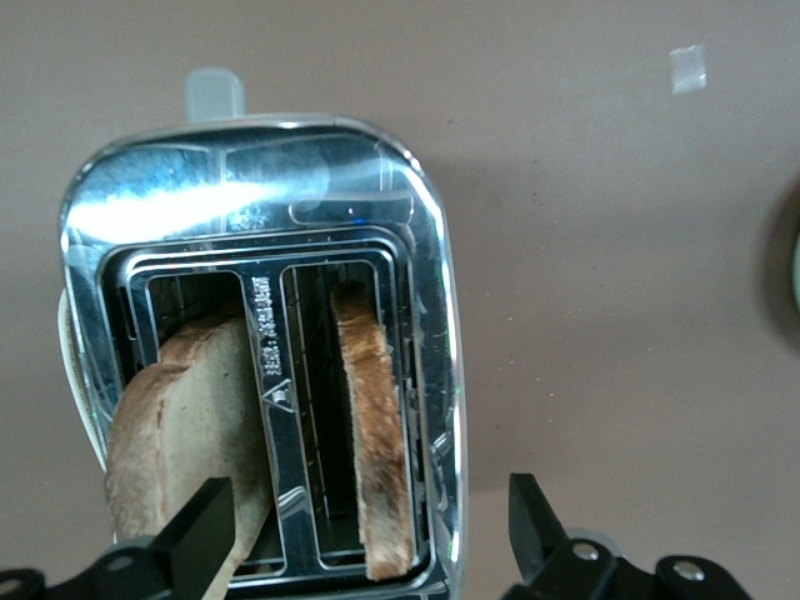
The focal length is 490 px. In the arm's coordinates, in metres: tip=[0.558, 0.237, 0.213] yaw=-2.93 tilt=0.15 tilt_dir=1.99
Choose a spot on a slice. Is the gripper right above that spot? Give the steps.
Slice: at (379, 446)
Going straight down, the gripper lands at: (373, 485)
Error right in the image ≈ 0.002 m
Error up in the image ≈ 0.014 m
Image right, in the arm's axes = (cos(yaw), sin(yaw)) = (cos(-2.93), sin(-2.93)) = (-0.978, -0.210)
Image up, in the arm's axes = (-sin(yaw), cos(yaw)) = (0.210, -0.978)
Move = error right * image right + error up * image up = 0.002 * (-0.978, -0.210) + 0.014 * (0.210, -0.978) = (0.001, -0.014) m
Goal = tip + move = (0.558, 0.237) + (0.001, -0.014) = (0.559, 0.223) m
Distance to move = sqrt(0.001^2 + (-0.014)^2) = 0.014 m
Lined up (within 0.02 m)? 0.014 < 0.02, so yes
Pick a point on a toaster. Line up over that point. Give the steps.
Toaster: at (256, 213)
Going straight down, the gripper lands at: (373, 485)
Error right in the image ≈ -0.041 m
Error up in the image ≈ 0.091 m
Image right, in the arm's axes = (cos(yaw), sin(yaw)) = (cos(-2.93), sin(-2.93)) = (-0.978, -0.210)
Image up, in the arm's axes = (-sin(yaw), cos(yaw)) = (0.210, -0.978)
Move = error right * image right + error up * image up = -0.041 * (-0.978, -0.210) + 0.091 * (0.210, -0.978) = (0.059, -0.080) m
Goal = tip + move = (0.558, 0.237) + (0.059, -0.080) = (0.617, 0.157) m
Distance to move = sqrt(0.059^2 + (-0.080)^2) = 0.099 m
Lined up before the move (within 0.02 m)? 0.099 >= 0.02, so no
